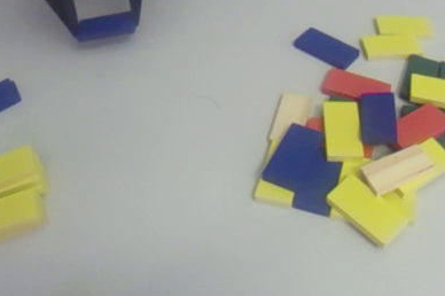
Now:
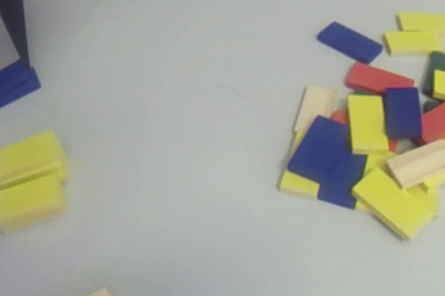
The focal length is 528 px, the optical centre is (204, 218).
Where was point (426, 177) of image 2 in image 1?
[401, 182]
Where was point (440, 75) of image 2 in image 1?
[418, 78]
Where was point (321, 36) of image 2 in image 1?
[297, 42]
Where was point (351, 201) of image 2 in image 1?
[326, 209]
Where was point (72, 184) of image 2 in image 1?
[52, 196]
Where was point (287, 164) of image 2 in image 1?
[261, 173]
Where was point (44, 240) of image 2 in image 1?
[25, 252]
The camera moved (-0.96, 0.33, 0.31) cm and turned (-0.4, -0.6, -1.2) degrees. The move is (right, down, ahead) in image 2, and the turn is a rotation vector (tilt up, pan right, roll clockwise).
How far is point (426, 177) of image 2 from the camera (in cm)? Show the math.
Same point in image 1: (401, 182)
Lens distortion: too large to triangulate
Depth by eye: about 26.6 cm
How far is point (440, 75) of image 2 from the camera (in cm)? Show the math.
Same point in image 1: (418, 78)
Lens distortion: too large to triangulate
Depth by eye: about 30.8 cm
